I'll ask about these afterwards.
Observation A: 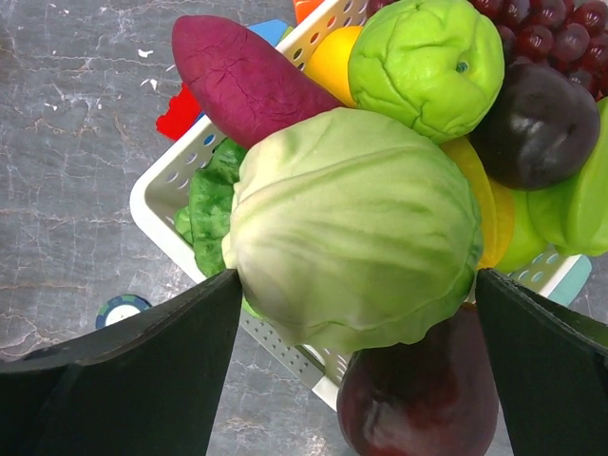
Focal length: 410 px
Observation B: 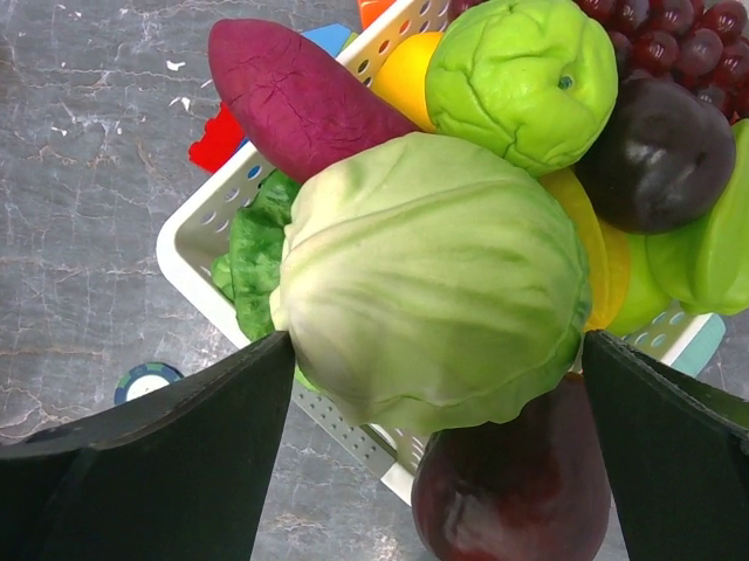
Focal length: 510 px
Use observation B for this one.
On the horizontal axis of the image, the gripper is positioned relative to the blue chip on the right.
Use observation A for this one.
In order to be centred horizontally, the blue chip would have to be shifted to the right.
